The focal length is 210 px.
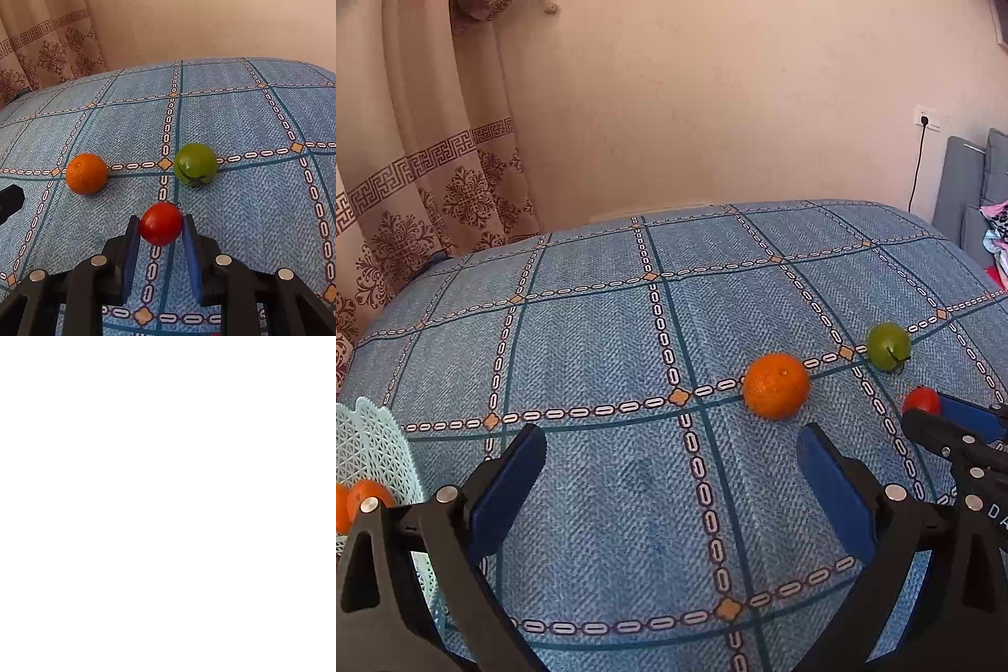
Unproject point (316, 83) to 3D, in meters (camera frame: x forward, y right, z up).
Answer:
(0.237, 0.231, 0.130)

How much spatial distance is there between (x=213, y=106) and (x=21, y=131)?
0.302 m

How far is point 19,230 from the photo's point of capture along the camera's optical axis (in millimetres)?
163

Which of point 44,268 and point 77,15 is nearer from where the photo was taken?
point 44,268

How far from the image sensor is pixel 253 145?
0.180m

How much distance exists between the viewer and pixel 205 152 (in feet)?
0.507

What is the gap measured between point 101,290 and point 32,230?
145 millimetres

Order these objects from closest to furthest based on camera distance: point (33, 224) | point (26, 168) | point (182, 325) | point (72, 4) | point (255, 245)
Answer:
point (182, 325)
point (255, 245)
point (33, 224)
point (26, 168)
point (72, 4)

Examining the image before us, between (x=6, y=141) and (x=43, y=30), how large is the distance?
0.506 metres

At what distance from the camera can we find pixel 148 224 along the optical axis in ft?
0.364

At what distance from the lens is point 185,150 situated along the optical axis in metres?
0.159

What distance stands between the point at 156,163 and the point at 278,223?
11.7cm

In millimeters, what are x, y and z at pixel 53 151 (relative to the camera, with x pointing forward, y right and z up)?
(232, -144, 21)

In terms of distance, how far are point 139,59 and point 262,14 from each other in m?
0.644

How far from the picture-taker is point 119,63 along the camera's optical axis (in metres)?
0.963

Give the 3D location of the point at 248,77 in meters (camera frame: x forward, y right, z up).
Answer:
(0.276, 0.124, 0.137)

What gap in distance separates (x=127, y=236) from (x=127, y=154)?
122mm

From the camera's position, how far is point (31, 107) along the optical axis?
13.52 inches

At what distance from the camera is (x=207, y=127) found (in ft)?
0.693

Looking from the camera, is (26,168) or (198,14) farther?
(198,14)

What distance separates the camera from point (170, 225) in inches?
4.33

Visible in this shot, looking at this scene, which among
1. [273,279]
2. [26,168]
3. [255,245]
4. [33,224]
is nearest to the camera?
[273,279]

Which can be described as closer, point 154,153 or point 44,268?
point 44,268
